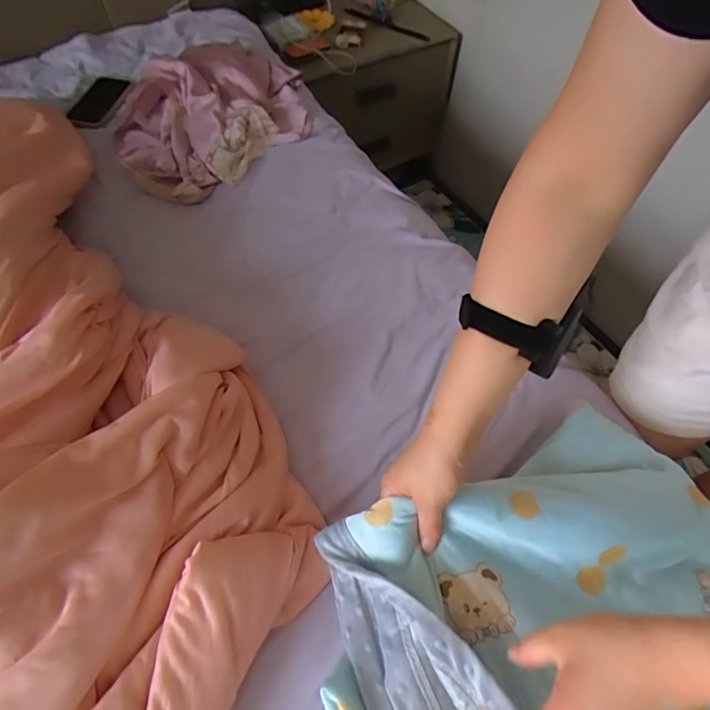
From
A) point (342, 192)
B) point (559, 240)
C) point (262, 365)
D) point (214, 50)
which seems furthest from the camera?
point (214, 50)

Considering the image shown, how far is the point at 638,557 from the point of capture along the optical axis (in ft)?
1.514

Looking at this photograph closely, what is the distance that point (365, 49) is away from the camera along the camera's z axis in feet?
4.209

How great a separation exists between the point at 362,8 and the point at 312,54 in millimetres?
379

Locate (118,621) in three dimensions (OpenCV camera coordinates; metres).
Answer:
(-0.195, 0.219, 0.402)

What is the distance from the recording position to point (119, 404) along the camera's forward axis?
1.705 ft

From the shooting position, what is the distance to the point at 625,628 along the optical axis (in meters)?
0.308

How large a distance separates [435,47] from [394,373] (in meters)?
1.156

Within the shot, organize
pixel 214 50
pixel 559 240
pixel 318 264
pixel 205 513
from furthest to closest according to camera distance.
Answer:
pixel 214 50 → pixel 318 264 → pixel 205 513 → pixel 559 240

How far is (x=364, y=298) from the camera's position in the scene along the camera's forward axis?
705 mm

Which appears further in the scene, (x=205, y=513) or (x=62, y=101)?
(x=62, y=101)

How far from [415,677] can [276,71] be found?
1015mm

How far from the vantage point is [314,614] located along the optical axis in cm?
48.4

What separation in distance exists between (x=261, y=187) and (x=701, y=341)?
655 millimetres

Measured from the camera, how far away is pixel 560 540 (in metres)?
0.450

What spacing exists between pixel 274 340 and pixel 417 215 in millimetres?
332

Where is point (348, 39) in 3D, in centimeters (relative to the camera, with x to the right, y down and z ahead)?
(-1.8, -83.3, 128.8)

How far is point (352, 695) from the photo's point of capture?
406 millimetres

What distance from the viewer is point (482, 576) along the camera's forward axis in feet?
1.420

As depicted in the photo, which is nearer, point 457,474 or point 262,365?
point 457,474

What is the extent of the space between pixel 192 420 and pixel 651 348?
20.20 inches

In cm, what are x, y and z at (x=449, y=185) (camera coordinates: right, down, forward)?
(35.4, -63.3, 182.2)

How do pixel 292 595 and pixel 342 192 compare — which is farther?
pixel 342 192
